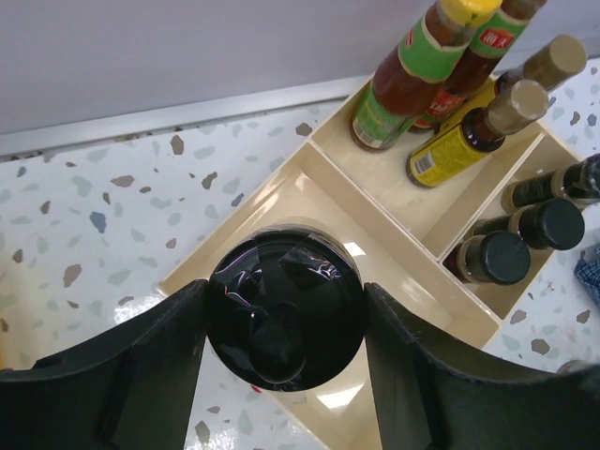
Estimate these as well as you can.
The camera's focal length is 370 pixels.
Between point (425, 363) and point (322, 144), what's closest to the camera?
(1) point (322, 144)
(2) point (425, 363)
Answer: 2
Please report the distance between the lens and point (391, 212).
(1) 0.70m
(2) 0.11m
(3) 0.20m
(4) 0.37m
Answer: 4
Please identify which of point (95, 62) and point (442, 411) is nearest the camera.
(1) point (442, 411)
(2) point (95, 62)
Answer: 1
